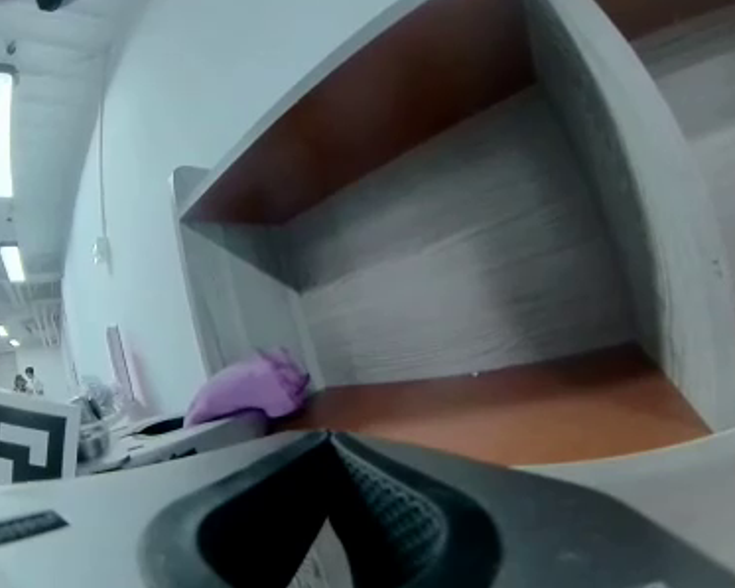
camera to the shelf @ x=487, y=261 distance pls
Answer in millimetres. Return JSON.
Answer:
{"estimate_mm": 236}
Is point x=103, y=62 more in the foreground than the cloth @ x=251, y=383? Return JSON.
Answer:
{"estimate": false}
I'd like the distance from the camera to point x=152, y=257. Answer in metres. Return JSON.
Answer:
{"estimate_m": 0.621}
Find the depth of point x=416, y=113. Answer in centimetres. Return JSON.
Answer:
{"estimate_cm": 20.0}
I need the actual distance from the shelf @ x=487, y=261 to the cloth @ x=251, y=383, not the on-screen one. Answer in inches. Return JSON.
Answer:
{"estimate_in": 8.1}
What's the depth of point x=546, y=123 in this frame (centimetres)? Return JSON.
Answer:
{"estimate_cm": 19.7}
